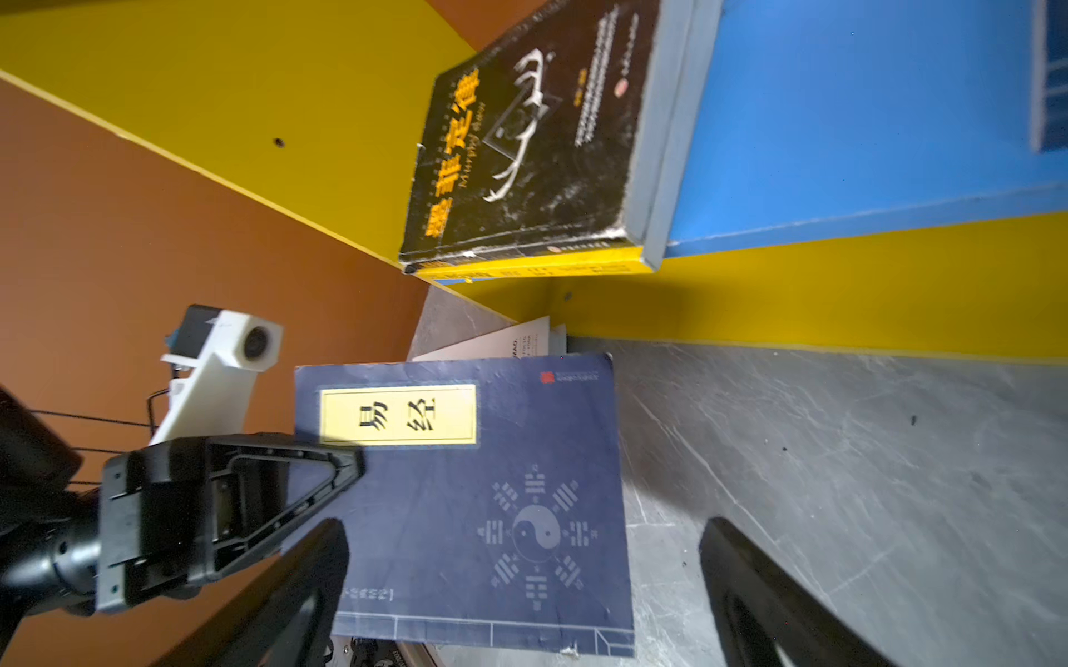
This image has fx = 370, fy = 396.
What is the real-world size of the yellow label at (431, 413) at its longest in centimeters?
About 9.2 centimeters.
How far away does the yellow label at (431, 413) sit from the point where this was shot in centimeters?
About 21.0 centimeters.
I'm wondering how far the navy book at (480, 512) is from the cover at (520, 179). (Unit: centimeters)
About 16.5 centimeters.
